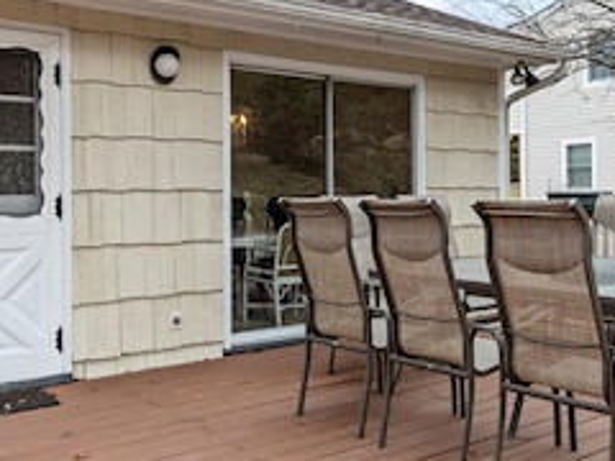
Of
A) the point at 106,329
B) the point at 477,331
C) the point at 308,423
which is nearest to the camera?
the point at 477,331

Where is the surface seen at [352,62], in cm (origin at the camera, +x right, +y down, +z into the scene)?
(36, -129, 589)

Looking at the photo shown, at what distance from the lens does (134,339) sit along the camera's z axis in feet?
17.0

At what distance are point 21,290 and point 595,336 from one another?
344cm

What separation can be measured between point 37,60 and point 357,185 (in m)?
2.44

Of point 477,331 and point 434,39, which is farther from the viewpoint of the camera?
point 434,39

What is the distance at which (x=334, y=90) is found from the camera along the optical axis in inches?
233

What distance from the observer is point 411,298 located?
11.0 feet

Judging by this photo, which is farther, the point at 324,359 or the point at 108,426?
the point at 324,359

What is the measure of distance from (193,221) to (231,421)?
67.0 inches

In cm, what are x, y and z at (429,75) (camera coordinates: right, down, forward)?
(102, -129, 630)

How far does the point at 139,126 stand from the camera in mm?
5090

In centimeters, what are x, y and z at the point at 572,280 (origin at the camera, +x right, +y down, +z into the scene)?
(91, 17, 258)

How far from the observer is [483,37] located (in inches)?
235

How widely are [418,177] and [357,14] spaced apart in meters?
1.58

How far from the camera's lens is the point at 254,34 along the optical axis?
5.45 metres

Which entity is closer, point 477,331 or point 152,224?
point 477,331

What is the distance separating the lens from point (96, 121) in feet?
16.2

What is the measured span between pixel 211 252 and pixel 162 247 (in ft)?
1.16

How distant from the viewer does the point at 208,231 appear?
542cm

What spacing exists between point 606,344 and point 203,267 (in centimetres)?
331

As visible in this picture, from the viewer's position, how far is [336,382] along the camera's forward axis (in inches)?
185

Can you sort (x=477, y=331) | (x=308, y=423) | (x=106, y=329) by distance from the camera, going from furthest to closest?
(x=106, y=329) > (x=308, y=423) > (x=477, y=331)
